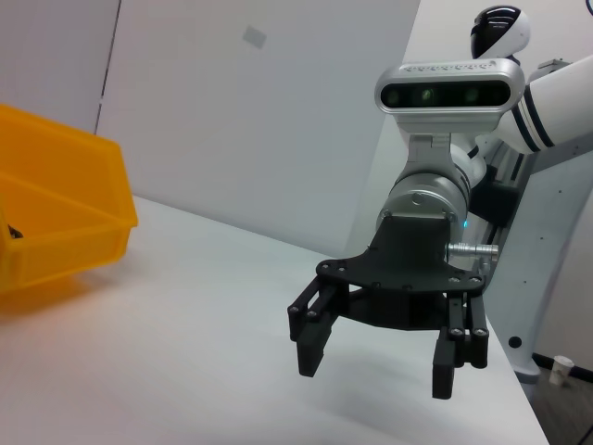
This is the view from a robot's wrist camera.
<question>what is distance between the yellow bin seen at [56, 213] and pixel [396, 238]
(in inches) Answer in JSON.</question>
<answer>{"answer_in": 12.3}</answer>
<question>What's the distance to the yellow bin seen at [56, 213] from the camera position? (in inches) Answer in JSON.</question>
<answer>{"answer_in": 19.7}</answer>
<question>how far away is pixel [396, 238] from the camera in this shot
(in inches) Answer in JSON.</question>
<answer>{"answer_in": 13.7}</answer>
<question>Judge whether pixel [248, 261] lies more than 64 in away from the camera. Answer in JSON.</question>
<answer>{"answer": false}</answer>
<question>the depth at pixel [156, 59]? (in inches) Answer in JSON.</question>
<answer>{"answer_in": 31.6}</answer>
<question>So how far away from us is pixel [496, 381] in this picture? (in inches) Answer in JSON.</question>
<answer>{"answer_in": 20.9}</answer>
